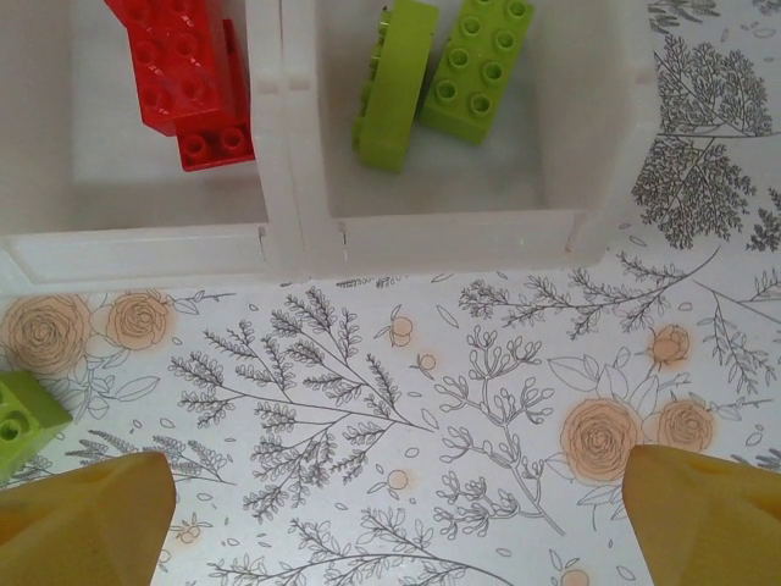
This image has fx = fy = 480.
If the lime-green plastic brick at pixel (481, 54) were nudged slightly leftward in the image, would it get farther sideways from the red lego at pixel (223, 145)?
no

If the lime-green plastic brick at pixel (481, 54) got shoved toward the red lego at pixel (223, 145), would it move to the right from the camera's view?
no

